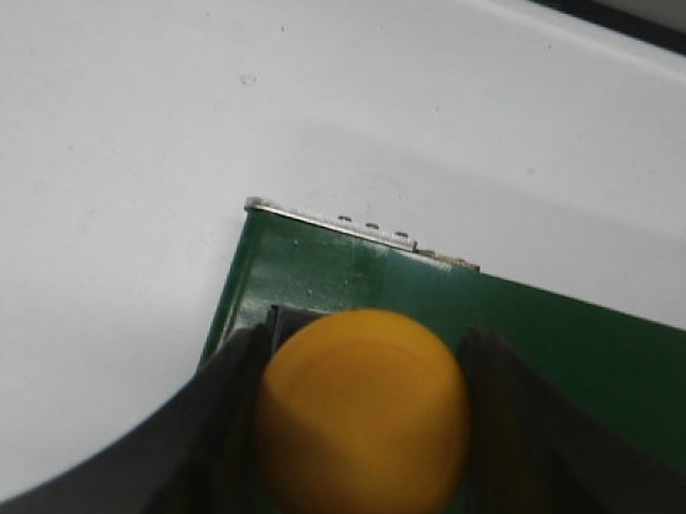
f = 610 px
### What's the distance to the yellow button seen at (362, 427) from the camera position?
About 10.5 cm.

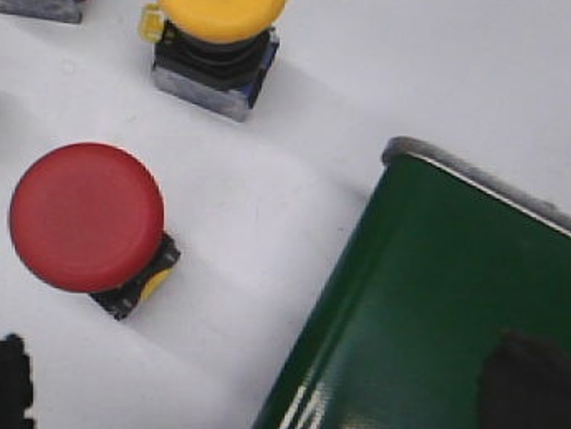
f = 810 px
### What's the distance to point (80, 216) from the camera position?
About 20.1 cm.

